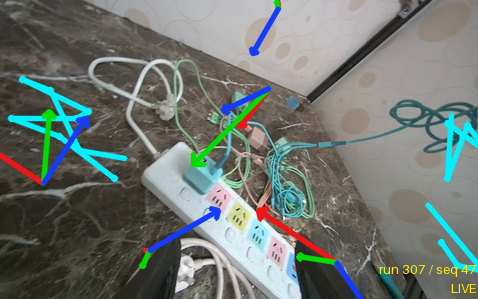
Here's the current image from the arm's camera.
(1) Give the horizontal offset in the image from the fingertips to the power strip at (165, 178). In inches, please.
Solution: 3.7 inches left, roughly.
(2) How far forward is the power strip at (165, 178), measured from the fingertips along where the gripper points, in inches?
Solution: Around 5.0 inches forward.
